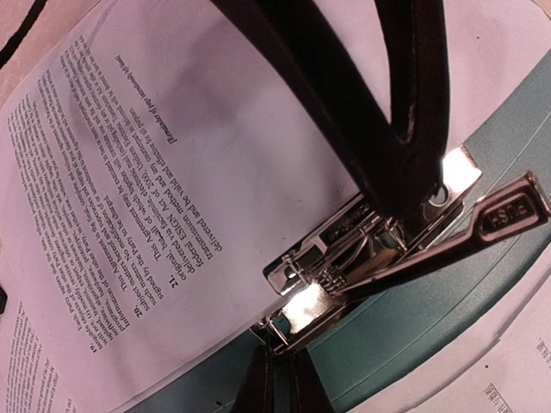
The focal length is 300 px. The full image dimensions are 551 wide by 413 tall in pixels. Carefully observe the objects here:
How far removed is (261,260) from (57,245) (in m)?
0.11

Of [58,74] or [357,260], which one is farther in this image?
[58,74]

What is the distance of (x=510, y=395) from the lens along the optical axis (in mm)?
80

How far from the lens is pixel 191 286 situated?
0.11m

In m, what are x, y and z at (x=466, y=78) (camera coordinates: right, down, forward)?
(0.077, -0.055, 0.098)

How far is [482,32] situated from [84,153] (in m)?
0.20

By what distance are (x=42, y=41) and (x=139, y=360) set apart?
24.4 cm

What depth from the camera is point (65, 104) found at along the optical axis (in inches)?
5.30

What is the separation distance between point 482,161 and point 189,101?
0.12 metres

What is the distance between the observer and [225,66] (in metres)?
0.12

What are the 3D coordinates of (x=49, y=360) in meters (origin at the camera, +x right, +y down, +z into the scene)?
(-0.128, 0.083, 0.119)

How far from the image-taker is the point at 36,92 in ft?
0.47

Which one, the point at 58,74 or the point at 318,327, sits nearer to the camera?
the point at 318,327

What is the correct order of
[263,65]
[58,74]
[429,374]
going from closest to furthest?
[429,374], [263,65], [58,74]

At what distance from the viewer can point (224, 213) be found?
11.0 centimetres

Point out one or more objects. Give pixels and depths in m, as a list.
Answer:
- metal clip (344, 259): 0.100 m
- teal folder (448, 301): 0.093 m

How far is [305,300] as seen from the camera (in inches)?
3.97

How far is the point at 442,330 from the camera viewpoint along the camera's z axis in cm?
9.2
